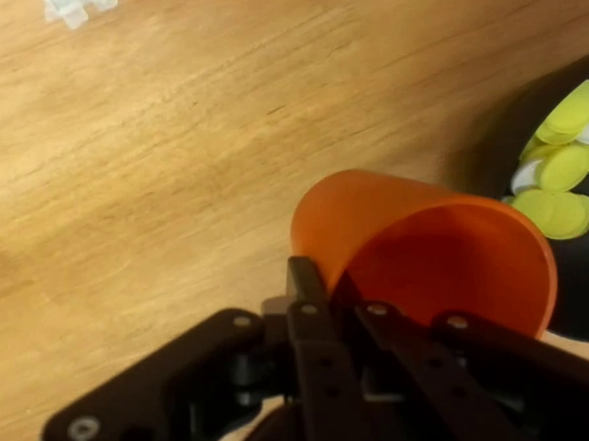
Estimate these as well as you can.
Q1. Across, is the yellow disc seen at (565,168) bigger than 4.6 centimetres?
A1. no

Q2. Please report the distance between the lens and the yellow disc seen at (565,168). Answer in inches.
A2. roughly 11.3 inches

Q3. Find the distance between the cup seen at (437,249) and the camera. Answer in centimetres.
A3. roughly 18.9 centimetres

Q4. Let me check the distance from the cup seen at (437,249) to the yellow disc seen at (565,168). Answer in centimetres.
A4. roughly 16.1 centimetres

